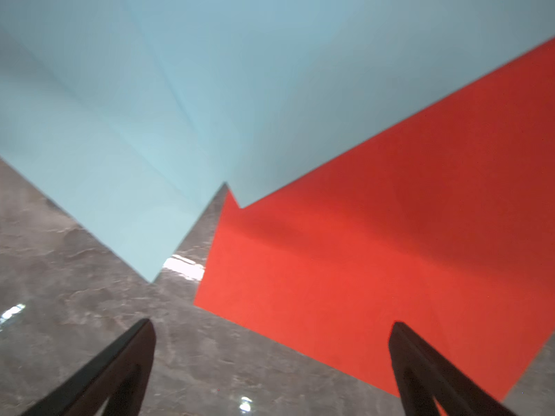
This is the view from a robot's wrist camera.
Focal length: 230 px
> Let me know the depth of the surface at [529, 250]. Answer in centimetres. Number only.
12.8
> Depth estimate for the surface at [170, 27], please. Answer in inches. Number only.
4.5
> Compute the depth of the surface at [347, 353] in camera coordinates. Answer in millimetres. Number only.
148
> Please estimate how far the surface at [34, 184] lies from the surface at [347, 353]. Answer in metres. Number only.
0.219
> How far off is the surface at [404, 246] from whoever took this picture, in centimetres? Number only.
13.2
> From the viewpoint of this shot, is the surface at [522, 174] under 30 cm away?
Yes.
